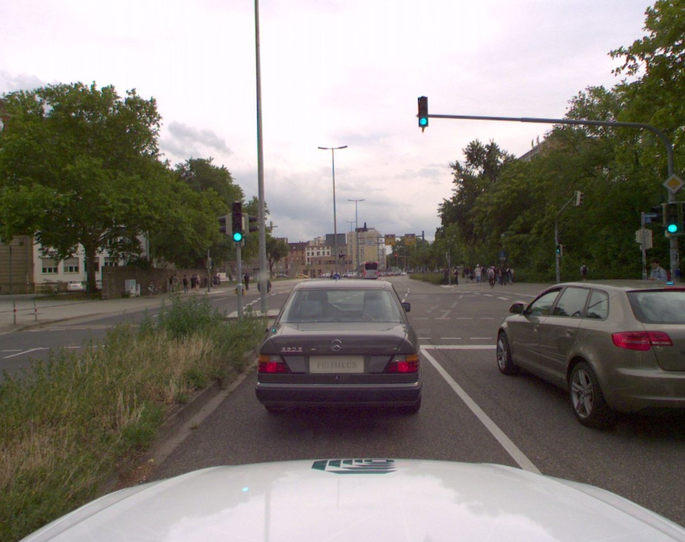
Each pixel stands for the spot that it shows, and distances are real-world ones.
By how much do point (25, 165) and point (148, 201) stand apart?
8.34 meters

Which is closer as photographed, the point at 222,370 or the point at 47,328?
the point at 222,370

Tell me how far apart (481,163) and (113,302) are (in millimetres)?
54794

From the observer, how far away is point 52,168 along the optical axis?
38.8 meters

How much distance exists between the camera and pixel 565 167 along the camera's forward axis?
42.5 metres

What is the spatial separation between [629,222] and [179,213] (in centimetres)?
3504

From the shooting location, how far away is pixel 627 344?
446 cm

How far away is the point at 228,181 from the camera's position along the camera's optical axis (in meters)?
71.7

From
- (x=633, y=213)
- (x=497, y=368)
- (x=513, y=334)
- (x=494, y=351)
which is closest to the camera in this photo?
(x=513, y=334)

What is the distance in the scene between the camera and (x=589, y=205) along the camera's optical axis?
40.1 m

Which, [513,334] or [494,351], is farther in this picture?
[494,351]

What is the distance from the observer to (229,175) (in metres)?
72.8

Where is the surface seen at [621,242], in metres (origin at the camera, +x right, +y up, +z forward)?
(21.55, 2.14, 38.54)

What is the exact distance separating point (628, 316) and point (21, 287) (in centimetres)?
5365

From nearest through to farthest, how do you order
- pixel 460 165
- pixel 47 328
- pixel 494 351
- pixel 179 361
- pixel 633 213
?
1. pixel 179 361
2. pixel 494 351
3. pixel 47 328
4. pixel 633 213
5. pixel 460 165

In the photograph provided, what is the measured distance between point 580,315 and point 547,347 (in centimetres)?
69

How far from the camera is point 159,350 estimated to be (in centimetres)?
664

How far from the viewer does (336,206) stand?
4422 centimetres

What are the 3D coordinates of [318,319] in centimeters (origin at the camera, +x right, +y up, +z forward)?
(-26, -52, 539)

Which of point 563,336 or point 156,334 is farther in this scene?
point 156,334

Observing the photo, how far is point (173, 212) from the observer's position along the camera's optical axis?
119ft

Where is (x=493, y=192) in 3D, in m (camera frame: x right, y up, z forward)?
(16.99, 8.74, 56.46)

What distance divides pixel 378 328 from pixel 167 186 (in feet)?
132
